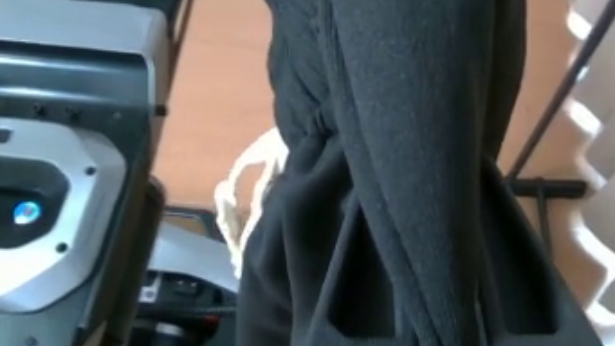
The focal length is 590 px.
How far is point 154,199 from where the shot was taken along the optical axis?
55.3 cm

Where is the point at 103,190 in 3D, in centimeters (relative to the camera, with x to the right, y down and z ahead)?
(-14.9, 1.3, 44.7)

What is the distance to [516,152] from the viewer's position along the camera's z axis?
146.5 centimetres

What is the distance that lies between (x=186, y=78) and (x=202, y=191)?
34.0 centimetres

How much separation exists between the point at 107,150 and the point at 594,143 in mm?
1280

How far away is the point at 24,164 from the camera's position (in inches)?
17.80

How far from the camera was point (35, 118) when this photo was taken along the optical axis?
0.49 metres

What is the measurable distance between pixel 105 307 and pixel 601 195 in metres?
1.16

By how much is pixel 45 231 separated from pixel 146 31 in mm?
180

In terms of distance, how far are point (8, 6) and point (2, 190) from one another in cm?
15.9

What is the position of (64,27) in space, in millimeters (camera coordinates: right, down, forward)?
(-196, -118, 496)

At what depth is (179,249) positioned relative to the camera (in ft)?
3.46

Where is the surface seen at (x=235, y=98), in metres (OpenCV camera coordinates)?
(-0.181, -0.190, 1.507)

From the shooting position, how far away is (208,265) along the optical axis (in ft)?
3.43

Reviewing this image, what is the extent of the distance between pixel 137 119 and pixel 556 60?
4.751 feet

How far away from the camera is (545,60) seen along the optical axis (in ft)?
5.33

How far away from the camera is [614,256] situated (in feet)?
4.26

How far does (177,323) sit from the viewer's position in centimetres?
104.8
